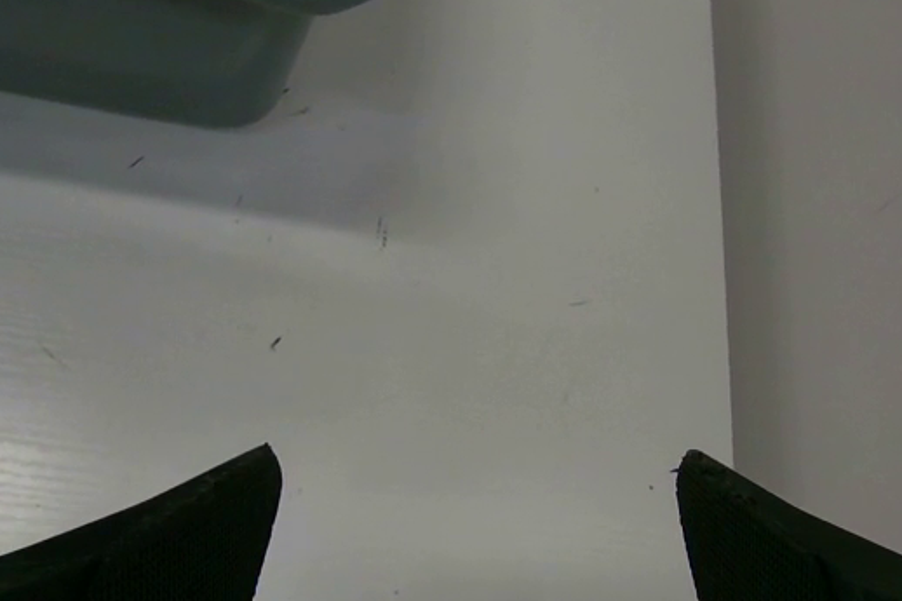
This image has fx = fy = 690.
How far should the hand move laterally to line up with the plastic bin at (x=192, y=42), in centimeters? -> 11.4 to the left
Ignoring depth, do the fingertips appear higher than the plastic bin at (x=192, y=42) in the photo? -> no
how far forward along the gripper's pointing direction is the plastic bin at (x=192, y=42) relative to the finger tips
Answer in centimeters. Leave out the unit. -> 18.2
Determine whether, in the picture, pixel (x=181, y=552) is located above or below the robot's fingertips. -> below
